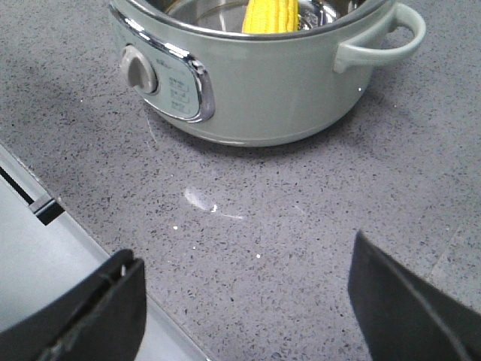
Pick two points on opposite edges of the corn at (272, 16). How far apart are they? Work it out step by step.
Actual size ≈ 4.7 cm
Edges: (245, 16), (297, 16)
Size in pixels = 297 - 245 = 52 px
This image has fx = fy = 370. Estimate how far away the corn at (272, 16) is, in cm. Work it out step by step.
Depth = focal length × actual size / size in pixels = 370 × 4.7 / 52 = 33.4 cm
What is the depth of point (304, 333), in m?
0.27
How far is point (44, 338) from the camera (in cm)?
6.9
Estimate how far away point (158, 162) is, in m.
0.35
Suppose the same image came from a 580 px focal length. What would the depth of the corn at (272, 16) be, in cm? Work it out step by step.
Depth = focal length × actual size / size in pixels = 580 × 4.7 / 52 = 52.4 cm
